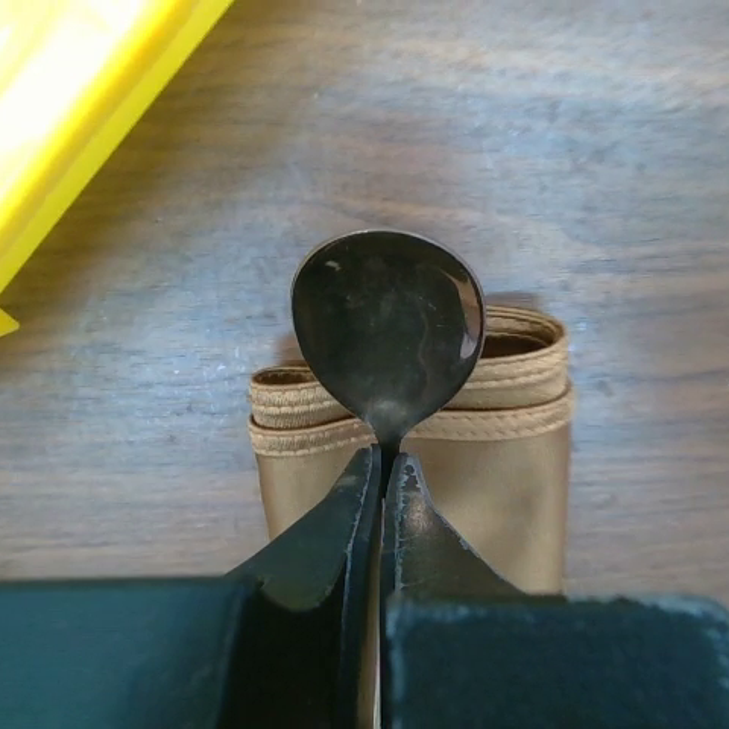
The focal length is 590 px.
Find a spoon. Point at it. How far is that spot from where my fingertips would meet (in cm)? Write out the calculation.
Where the fingertips would meet: pixel (387, 467), depth ≈ 14.8 cm
Spoon: pixel (388, 327), depth ≈ 11.9 cm
Ahead = object depth - fingertip depth = 11.9 - 14.8 = -2.9 cm
Right of the fingertips ≈ 0.2 cm
Down from the fingertips ≈ -3.3 cm
Distance = √(ahead² + right² + down²) = √((-2.9)² + 0.2² + (-3.3)²) = 4.4 cm
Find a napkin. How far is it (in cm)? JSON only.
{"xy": [508, 486], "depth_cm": 16.2}
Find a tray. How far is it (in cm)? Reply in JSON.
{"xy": [32, 122], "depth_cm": 9.2}
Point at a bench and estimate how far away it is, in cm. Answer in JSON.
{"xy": [714, 183], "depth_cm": 15.9}
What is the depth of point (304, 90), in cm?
14.9
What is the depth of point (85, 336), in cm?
16.7
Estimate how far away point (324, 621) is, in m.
0.05
